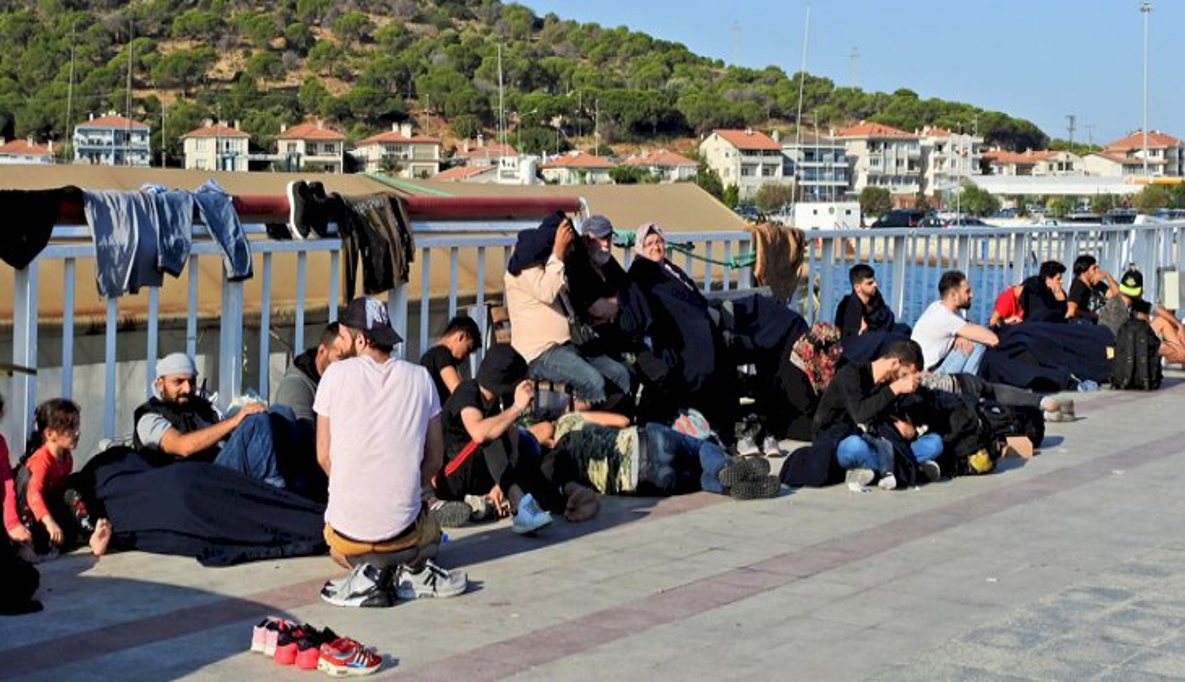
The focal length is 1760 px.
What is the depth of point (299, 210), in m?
9.430
